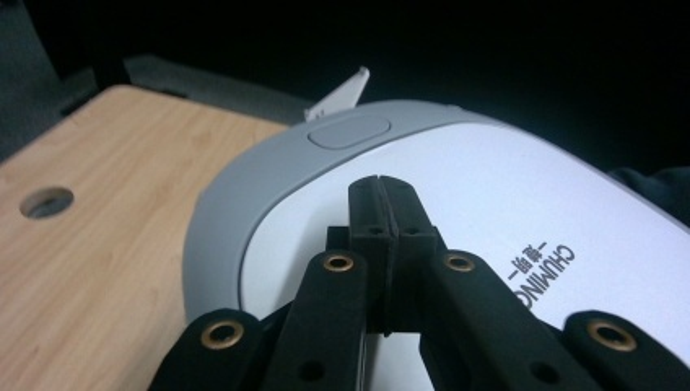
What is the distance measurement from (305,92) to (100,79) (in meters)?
0.78

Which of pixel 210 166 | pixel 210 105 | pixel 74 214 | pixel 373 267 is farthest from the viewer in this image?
pixel 210 105

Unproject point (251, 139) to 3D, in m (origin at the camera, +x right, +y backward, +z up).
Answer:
(-0.143, -0.539, 0.086)

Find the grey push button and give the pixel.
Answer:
(350, 132)

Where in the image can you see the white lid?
(523, 202)

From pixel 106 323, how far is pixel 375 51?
1113 mm

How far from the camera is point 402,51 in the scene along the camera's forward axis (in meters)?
1.17

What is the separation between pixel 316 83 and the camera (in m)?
1.35

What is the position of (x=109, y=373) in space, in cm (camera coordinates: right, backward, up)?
(-19.8, -29.5, -15.0)

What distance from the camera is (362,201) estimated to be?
3.80 inches

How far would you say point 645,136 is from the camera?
44.09 inches

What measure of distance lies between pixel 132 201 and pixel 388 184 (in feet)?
1.35

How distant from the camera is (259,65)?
1374mm

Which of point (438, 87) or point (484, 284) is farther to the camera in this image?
point (438, 87)

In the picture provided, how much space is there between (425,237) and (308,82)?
4.473ft

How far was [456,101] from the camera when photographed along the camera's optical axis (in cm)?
122.9

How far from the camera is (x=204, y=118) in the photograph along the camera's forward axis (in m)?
0.55

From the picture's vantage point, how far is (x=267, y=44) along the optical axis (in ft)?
4.27

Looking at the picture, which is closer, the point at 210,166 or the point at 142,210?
the point at 142,210
